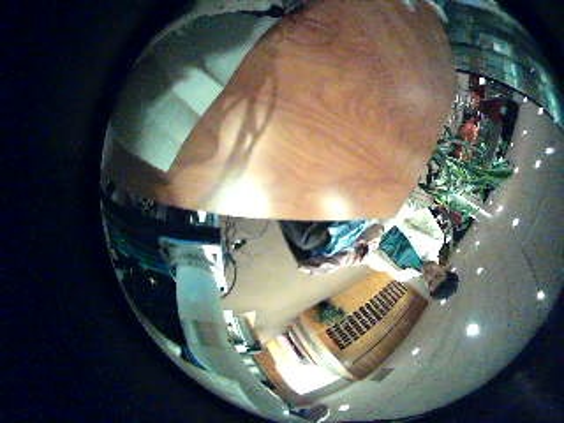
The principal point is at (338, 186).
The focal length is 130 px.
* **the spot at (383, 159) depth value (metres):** 0.229
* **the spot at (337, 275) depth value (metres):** 2.694
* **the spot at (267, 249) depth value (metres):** 1.159
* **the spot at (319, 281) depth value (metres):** 2.304
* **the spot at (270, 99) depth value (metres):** 0.094
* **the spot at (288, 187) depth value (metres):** 0.148
